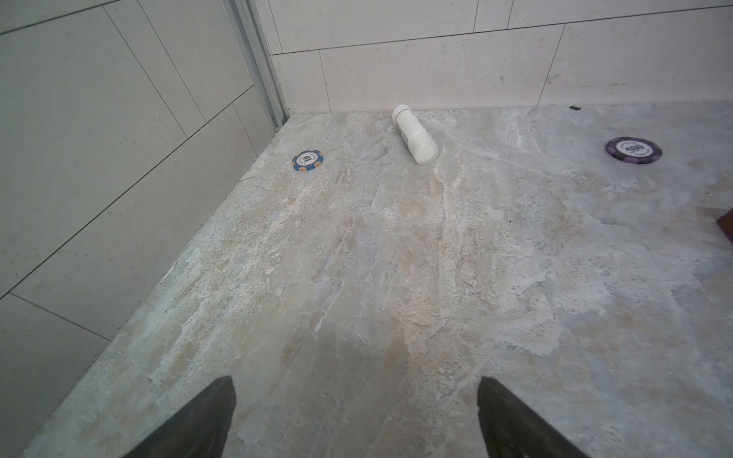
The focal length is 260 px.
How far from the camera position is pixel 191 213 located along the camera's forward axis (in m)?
0.323

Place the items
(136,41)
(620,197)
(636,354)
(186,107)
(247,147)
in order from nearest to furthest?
(636,354)
(620,197)
(136,41)
(186,107)
(247,147)

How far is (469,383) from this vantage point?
146mm

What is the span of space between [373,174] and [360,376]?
0.193 meters

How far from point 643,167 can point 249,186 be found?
394 mm

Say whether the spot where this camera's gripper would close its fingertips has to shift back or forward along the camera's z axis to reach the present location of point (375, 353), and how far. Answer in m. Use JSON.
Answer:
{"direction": "forward", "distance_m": 0.070}

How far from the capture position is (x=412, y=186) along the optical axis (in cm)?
26.0

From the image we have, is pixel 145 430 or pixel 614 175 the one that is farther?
pixel 614 175

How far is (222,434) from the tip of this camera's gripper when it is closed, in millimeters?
44

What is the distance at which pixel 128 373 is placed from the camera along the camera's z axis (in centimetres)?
18.4

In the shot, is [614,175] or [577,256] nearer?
[577,256]

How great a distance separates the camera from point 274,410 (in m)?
0.153

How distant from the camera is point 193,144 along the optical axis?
0.320 meters

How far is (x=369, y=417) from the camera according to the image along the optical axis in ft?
0.471

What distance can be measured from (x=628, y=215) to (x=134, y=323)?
404 millimetres

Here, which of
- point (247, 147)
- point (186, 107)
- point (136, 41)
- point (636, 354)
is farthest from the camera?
point (247, 147)

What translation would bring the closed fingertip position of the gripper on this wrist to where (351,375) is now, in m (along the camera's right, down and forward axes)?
(-0.002, 0.028, 0.065)

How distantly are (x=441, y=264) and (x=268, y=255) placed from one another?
151mm

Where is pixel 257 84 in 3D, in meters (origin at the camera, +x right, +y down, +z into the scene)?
(-0.158, -0.233, 0.410)

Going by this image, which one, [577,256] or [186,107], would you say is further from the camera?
[186,107]

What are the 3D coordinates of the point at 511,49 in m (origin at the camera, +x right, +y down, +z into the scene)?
(0.193, -0.221, 0.318)

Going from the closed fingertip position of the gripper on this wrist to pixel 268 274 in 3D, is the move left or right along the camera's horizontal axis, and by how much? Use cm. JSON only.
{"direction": "left", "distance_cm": 7.5}

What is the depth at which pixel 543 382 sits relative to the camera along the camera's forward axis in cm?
14.1

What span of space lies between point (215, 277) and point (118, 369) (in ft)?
0.282

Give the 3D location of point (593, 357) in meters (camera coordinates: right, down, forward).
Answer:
(0.135, 0.062, 0.145)

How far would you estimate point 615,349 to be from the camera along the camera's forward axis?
0.478 ft

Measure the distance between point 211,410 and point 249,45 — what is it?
1.516 ft
